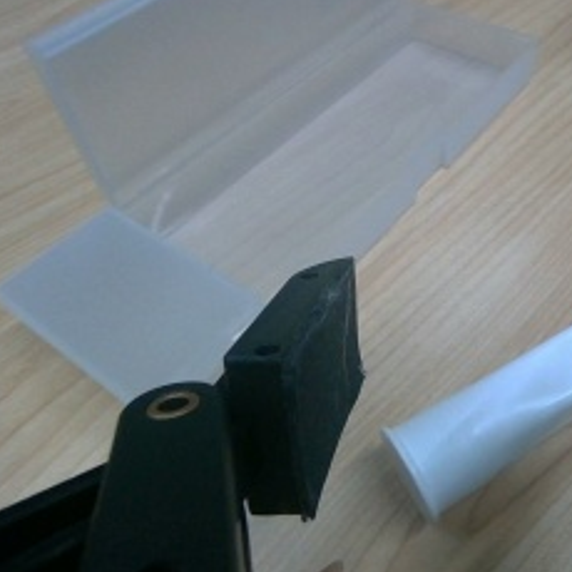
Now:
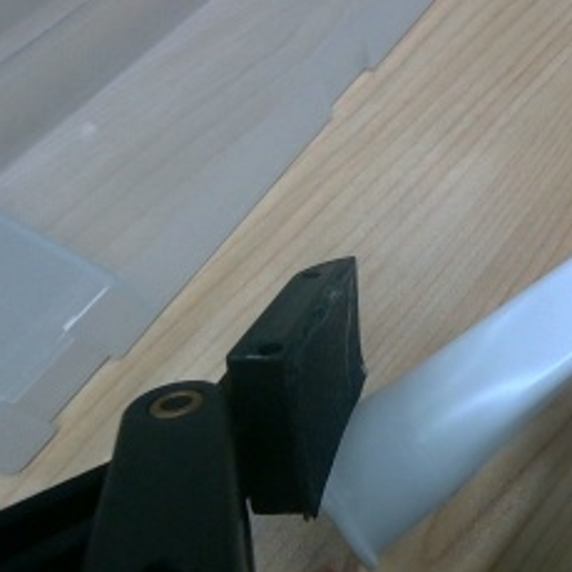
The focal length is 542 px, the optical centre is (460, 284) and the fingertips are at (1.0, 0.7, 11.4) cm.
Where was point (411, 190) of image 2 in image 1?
[472, 260]
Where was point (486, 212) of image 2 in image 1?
[528, 279]
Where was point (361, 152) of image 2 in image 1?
[436, 229]
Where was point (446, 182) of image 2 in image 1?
[499, 255]
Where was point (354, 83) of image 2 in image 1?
[432, 176]
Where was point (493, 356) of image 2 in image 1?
[520, 382]
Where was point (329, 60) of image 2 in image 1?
[416, 159]
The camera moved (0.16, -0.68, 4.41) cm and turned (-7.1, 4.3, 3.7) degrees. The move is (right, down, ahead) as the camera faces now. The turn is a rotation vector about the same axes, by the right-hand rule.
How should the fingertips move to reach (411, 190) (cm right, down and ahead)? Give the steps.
In image 1: (472, 260)
Lens distortion: small
Without the rotation = (472, 260) rotated by (7.1, -4.3, -3.7) degrees = (427, 193)
Disparity in x = 427 - 411 = 16 px
Pixels from centre = 427 - 460 = -33 px
Depth = (focal length * move right - pixels from centre * move ahead) / disparity = (542 * 0.16 - (-33) * 4.41) / 16 = (86.72 - (-145.53)) / 16 = 232.25 / 16 = 14.5 cm
Right of the camera = (x - centre x) * depth / focal length = (411 - 460) * 14.5 / 542 = -1.3 cm
Down from the camera = (y - centre y) * depth / focal length = (190 - 284) * 14.5 / 542 = -2.5 cm
Offset = (right, down, depth) - fingertips = (-1.3, -2.5, 14.5) - (1.0, 0.7, 11.4) = (-2.3, -3.2, 3.1) cm
Is that point where the fingertips would close? no
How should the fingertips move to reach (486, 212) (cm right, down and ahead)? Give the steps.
In image 1: (528, 279)
Lens distortion: small
Without the rotation = (528, 279) rotated by (7.1, -4.3, -3.7) degrees = (485, 209)
Disparity in y = 209 - 212 = -3 px, too small to triangulate
Estimated depth ≈ 14.3 cm
Right of the camera = (x - centre x) * depth / focal length = (486 - 460) * 14.3 / 542 = 0.7 cm
Down from the camera = (y - centre y) * depth / focal length = (212 - 284) * 14.3 / 542 = -1.9 cm
Offset = (right, down, depth) - fingertips = (0.7, -1.9, 14.3) - (1.0, 0.7, 11.4) = (-0.3, -2.6, 2.9) cm
Is that point where the fingertips would close? no
